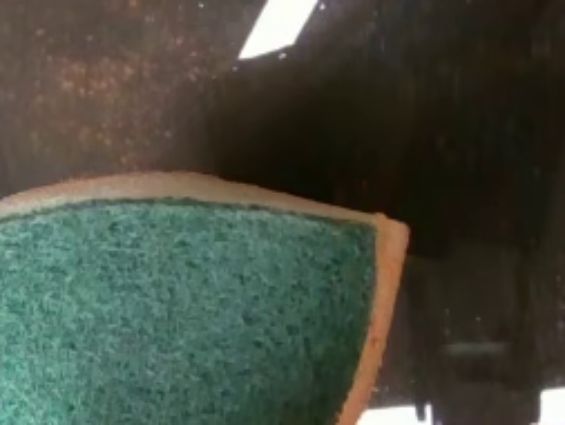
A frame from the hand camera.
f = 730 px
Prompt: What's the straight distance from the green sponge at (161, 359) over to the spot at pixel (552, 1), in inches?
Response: 3.6 inches

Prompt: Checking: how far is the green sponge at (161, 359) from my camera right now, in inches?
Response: 3.0 inches

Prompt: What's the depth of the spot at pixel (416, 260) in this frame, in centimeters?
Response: 14.7 centimeters

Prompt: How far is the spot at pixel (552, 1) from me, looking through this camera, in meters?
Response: 0.129 meters

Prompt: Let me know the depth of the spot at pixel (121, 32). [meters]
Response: 0.141 meters

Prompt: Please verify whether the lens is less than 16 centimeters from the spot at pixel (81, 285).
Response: yes

